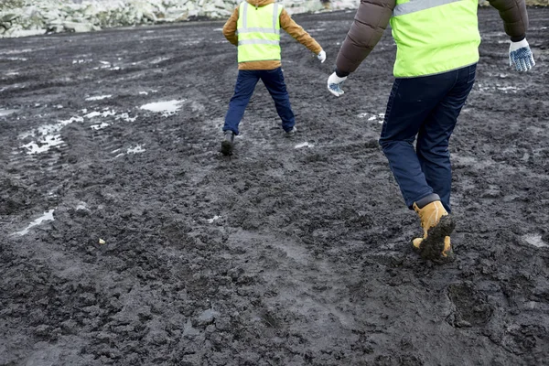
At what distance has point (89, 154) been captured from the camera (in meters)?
5.54

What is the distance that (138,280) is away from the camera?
312 centimetres

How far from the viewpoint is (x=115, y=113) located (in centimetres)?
720

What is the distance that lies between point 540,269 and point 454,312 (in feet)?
2.35

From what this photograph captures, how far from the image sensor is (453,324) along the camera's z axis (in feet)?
8.33

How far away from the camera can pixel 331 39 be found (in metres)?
12.9

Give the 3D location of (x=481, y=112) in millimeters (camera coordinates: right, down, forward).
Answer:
(2567, -878, 6027)

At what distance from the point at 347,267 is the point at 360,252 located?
22 cm

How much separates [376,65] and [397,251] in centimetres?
651

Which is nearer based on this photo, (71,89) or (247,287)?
(247,287)

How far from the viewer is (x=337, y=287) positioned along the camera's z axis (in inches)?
115

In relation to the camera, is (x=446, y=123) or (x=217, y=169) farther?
(x=217, y=169)

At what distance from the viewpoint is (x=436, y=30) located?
2656mm

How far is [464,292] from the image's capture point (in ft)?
9.13

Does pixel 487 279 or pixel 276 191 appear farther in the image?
pixel 276 191

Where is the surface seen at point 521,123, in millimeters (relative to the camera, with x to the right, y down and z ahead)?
(2771, -663, 5469)

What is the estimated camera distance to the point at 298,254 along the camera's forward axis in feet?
10.9

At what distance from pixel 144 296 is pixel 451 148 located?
346 cm

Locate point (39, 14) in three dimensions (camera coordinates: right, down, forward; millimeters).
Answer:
(-11333, -8152, 23500)

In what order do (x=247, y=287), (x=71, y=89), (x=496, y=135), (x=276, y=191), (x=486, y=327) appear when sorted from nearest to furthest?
(x=486, y=327), (x=247, y=287), (x=276, y=191), (x=496, y=135), (x=71, y=89)

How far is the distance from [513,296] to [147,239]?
2450 mm

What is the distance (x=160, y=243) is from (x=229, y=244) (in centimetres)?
51

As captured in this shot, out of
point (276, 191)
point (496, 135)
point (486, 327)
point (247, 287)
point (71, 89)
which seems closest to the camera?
point (486, 327)
